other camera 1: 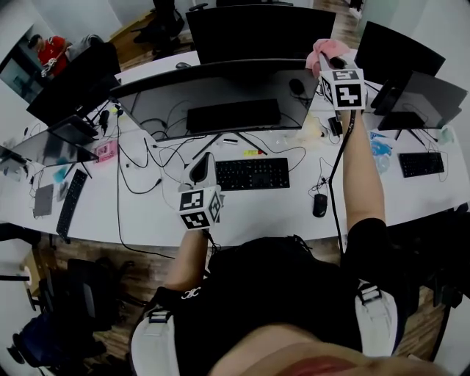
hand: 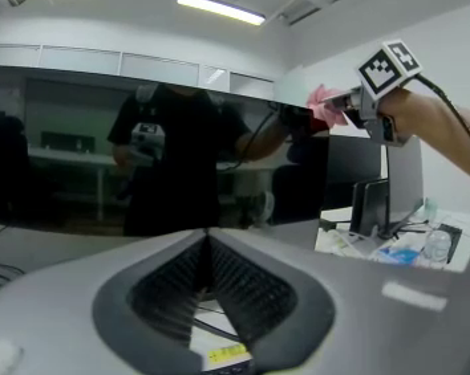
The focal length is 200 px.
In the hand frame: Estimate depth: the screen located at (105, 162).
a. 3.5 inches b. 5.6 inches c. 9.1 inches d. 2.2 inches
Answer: c.
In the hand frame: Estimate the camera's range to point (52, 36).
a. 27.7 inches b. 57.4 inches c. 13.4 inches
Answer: b.
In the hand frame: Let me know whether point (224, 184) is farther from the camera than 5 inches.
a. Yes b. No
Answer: a.
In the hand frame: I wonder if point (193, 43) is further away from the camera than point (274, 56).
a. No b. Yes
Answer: a.
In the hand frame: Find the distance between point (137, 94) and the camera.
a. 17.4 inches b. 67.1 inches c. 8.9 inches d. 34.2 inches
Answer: c.
